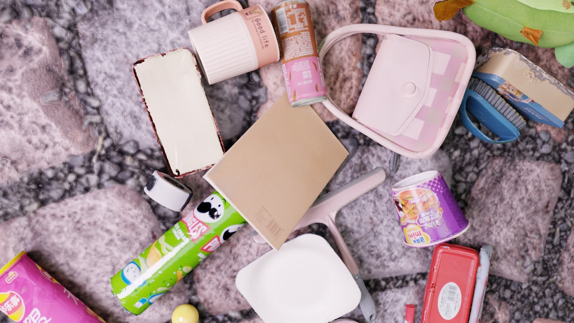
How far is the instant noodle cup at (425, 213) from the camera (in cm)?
67.4
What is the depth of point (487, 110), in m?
0.68
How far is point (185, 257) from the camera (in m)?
0.57
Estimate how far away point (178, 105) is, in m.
0.54
